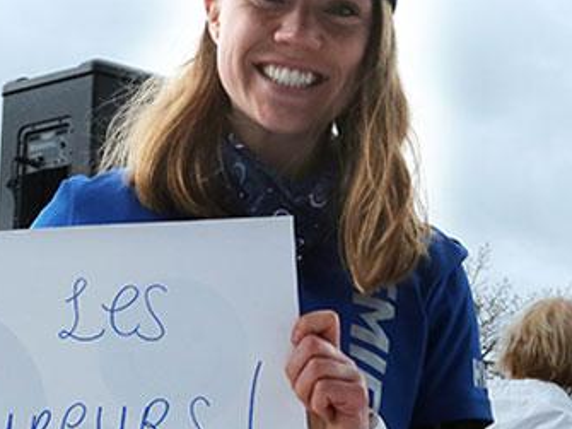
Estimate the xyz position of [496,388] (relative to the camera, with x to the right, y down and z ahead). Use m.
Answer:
(0.54, 0.45, 4.07)

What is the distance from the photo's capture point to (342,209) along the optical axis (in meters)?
1.85

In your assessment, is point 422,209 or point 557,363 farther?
point 557,363

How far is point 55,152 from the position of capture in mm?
4535

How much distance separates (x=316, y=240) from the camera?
73.0 inches

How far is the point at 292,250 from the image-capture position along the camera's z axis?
1.75 metres

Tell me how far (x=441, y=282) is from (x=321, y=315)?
0.27m

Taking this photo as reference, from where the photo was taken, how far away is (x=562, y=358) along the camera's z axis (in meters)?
4.01

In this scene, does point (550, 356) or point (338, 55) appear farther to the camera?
point (550, 356)

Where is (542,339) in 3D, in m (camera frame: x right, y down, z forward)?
(0.65, 0.32, 4.02)

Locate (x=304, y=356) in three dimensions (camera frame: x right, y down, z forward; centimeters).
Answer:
(2, 15, 166)

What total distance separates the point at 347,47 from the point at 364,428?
46cm

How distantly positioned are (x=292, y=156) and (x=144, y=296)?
0.30 m

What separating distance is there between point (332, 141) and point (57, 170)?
8.75 ft

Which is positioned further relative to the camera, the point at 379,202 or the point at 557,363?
the point at 557,363

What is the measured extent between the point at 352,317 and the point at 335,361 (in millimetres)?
182

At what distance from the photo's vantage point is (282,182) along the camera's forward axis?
73.3 inches

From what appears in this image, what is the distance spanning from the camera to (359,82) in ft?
6.22

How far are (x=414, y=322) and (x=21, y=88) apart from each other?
309 cm

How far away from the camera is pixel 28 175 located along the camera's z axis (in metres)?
4.64

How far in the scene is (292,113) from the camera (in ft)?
5.99
